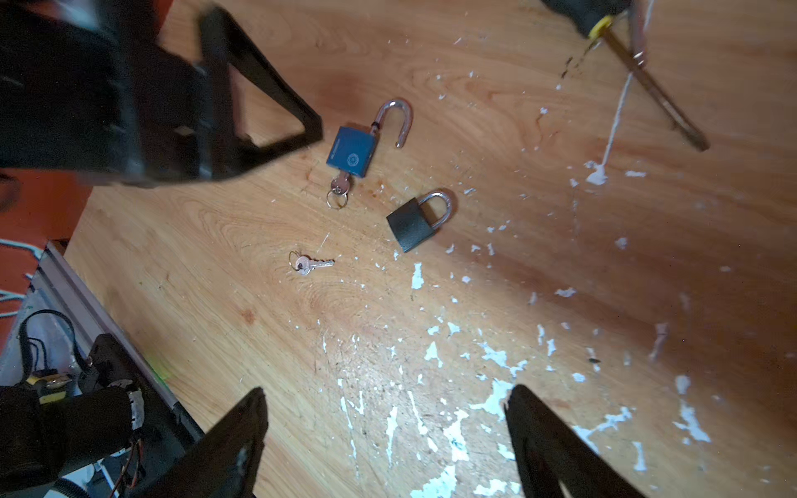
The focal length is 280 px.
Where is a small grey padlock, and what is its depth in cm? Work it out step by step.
Position in the image: (408, 222)
Opposite edges: (410, 200), (433, 234)
Size in pixels = √((433 - 410)² + (234 - 200)²) = 41 px
Actual size ≈ 3.1 cm
Depth = focal length × actual size / size in pixels = 280 × 3.1 / 41 = 21.2 cm
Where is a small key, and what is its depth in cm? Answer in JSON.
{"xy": [305, 263], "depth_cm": 26.0}
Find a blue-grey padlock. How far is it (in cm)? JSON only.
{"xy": [355, 144], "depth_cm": 24.3}
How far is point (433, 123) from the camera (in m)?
0.235
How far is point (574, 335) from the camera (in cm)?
18.2
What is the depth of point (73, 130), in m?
0.104
